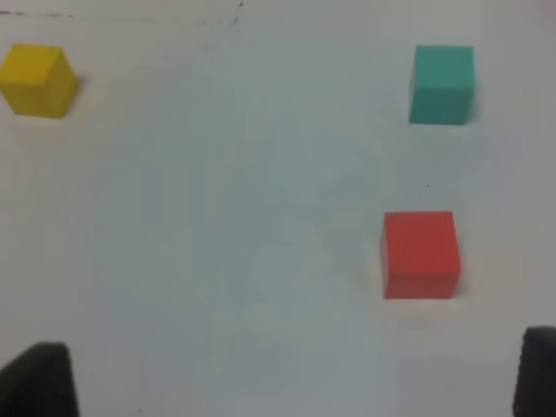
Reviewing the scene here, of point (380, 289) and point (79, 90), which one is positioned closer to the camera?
point (380, 289)

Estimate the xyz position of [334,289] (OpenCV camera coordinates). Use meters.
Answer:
(0.036, 0.052, 0.387)

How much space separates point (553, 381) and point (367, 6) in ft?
1.607

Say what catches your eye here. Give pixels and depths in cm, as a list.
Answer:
- loose teal-green cube [441,84]: 42.7 cm
- loose red cube [420,255]: 35.4 cm

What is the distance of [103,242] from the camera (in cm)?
41.3

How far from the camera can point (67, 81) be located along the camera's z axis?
19.00 inches

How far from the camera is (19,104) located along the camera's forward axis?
472 mm

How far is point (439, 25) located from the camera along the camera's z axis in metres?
0.528

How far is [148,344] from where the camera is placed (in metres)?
0.370

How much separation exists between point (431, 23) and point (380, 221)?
0.702 ft

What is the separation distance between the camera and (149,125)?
473mm

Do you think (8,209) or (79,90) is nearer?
(8,209)

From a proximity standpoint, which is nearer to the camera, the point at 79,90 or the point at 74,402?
the point at 74,402

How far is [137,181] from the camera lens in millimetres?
442

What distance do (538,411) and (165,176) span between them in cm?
36.2

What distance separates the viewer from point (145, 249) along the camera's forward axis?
1.338 ft

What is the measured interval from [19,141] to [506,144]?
36.7 centimetres

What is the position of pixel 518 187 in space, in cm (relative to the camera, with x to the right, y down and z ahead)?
(16.8, -1.5, 42.8)
